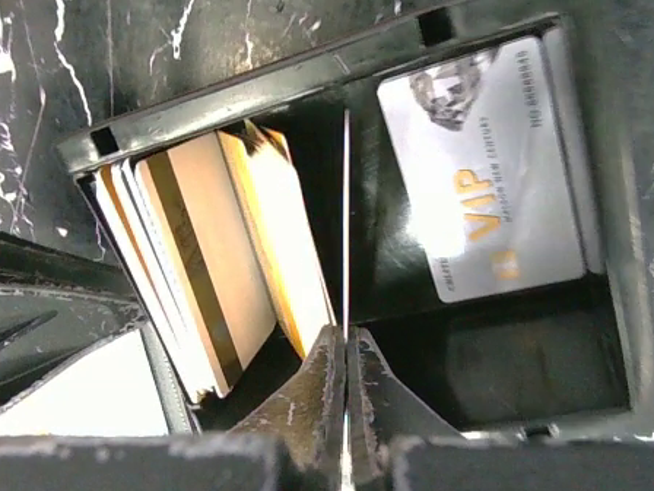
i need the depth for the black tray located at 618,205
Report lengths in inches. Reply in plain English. The image puts the black tray located at 618,205 at a depth of 5.1 in.
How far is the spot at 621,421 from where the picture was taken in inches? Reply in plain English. The distance between the camera and the spot at 621,421 comes out to 6.2 in.
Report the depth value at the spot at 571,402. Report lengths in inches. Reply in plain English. From the viewpoint of this photo, the spot at 571,402 is 6.7 in away.
